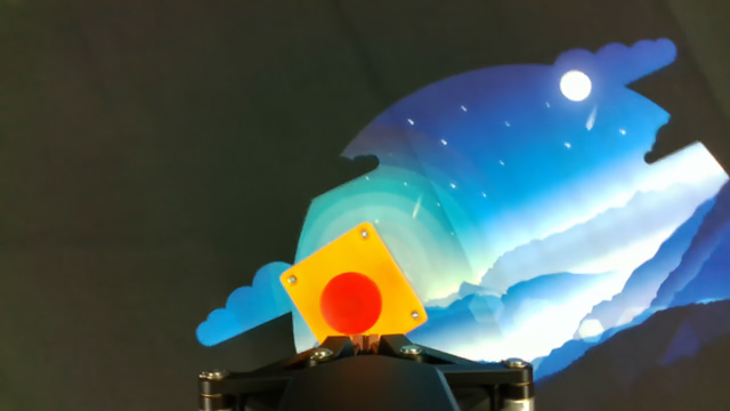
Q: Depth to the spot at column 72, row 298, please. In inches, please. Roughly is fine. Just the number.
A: 16
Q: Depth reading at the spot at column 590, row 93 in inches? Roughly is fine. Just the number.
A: 15
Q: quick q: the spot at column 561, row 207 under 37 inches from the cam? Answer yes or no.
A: Yes
